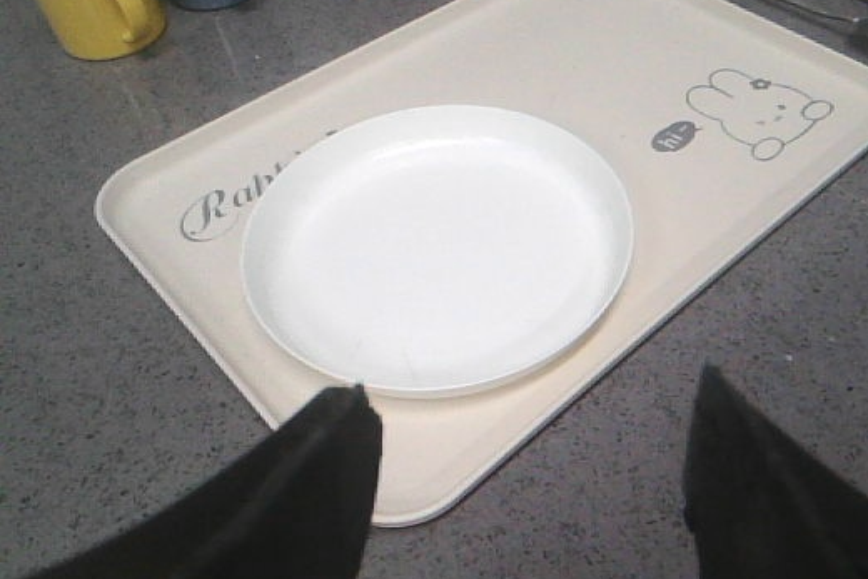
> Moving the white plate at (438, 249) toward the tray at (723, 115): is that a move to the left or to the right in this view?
right
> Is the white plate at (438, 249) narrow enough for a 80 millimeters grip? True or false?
false
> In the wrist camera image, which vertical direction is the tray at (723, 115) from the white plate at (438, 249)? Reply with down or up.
up
